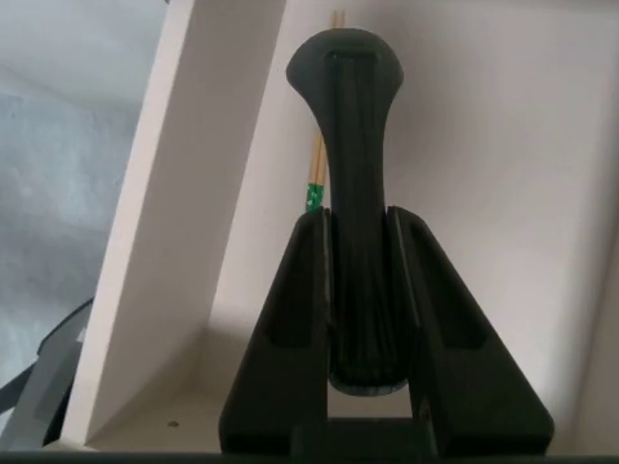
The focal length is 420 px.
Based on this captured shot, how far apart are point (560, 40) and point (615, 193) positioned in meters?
0.146

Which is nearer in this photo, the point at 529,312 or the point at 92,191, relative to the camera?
the point at 529,312

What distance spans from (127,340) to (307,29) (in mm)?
318

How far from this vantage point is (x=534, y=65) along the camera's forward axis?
1.208 ft

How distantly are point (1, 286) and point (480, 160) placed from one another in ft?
3.377

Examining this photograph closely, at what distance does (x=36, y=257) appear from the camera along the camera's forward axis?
0.937 m

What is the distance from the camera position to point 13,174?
0.980 m

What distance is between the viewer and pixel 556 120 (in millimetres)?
361

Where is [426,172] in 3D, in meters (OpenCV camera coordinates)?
(0.110, -0.056, 0.388)

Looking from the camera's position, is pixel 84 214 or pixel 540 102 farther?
pixel 84 214

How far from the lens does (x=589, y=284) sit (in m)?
0.345

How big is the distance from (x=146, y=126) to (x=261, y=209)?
155mm

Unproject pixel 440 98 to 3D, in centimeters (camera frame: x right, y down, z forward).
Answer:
(12.4, -12.6, 38.9)

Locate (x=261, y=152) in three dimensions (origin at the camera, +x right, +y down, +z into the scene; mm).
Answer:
(-46, -77, 413)

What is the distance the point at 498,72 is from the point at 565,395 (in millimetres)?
291

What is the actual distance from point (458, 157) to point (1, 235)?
3.328ft

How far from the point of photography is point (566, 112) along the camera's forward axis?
0.358m

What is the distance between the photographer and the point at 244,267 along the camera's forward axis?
417 millimetres

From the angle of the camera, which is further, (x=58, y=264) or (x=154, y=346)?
(x=58, y=264)

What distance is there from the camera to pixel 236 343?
415mm

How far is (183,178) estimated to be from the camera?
1.025ft
